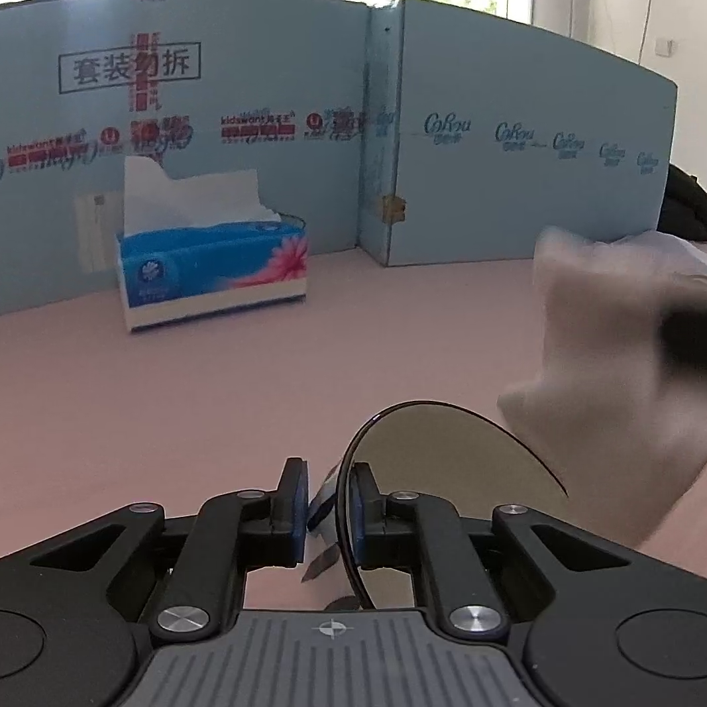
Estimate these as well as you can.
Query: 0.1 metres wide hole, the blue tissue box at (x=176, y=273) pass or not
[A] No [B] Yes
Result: [B]
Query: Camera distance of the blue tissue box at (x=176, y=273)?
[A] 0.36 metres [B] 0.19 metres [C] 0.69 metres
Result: [A]
